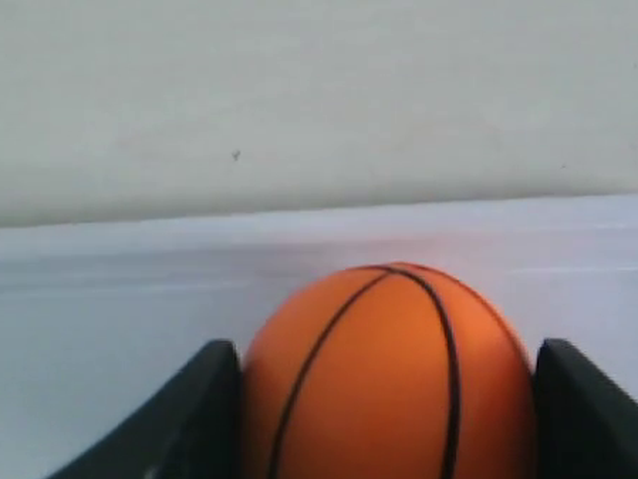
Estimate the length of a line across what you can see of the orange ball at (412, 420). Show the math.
True size: about 4.5 cm
Opposite edges: (243, 420), (533, 420)
Size in the image = 533 - 243 = 290 px
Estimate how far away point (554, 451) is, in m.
0.103
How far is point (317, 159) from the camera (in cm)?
16.0
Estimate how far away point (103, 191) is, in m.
0.164
